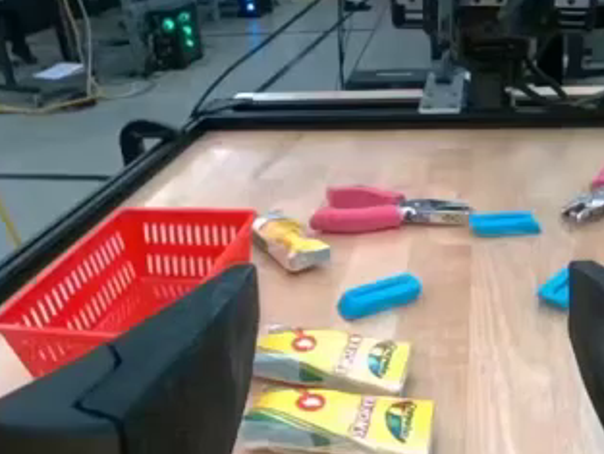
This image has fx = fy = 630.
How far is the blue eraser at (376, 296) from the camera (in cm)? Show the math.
Physical size ≈ 5.8 cm
Edge pixels: (337, 309), (419, 284)
Size in the image = √((419 - 337)² + (309 - 284)²) = 86 px
Distance = focal length · physical size / size in the image = 630 · 5.8 / 86 = 42.5 cm
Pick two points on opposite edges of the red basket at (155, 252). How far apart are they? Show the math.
Physical size ≈ 16.1 cm
Edge pixels: (5, 337), (228, 211)
Size in the image = √((228 - 5)² + (337 - 211)²) = 256 px
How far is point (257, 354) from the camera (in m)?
0.360
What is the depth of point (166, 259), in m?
0.466
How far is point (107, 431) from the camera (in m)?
0.057
